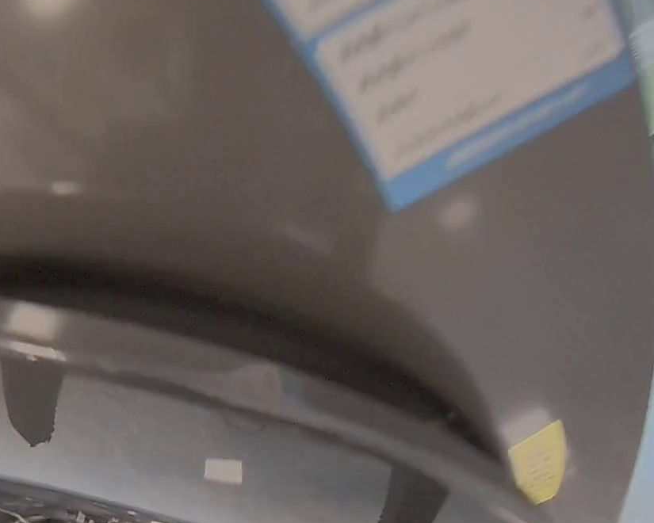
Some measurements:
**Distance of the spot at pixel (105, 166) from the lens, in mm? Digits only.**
75

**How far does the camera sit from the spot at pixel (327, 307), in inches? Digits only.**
3.8

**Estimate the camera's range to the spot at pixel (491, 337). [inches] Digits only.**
4.3

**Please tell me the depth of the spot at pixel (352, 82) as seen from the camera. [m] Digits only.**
0.080

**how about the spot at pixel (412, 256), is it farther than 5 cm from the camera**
Yes.

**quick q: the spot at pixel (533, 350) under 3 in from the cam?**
No.

